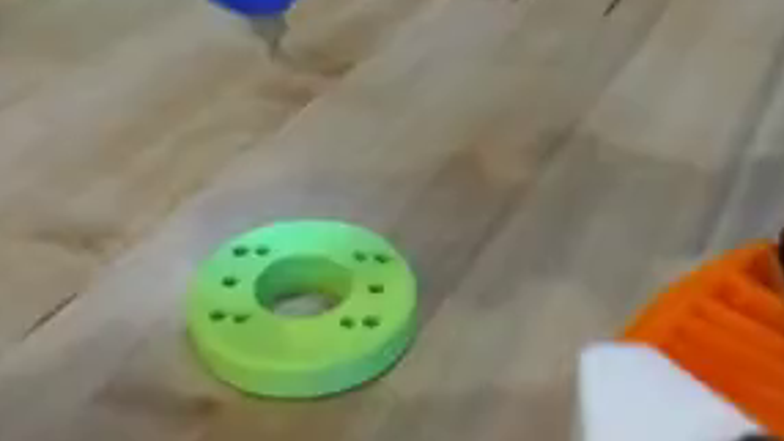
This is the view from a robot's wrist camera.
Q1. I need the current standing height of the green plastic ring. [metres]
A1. It's 0.021 m tall.

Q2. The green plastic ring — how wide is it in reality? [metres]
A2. It measures about 0.086 m.

